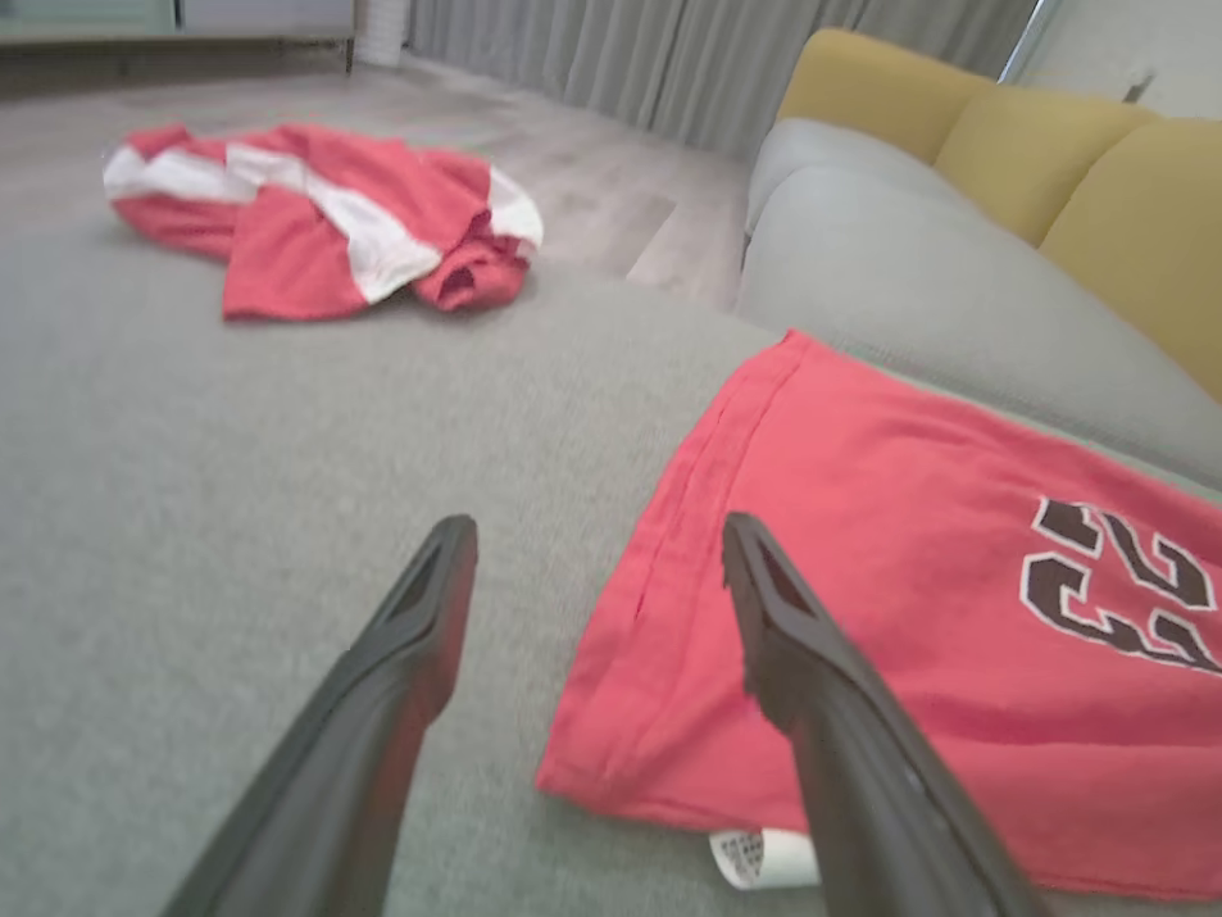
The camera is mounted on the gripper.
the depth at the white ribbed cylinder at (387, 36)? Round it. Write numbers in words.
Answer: nine feet
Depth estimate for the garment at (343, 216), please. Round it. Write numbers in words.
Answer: one foot
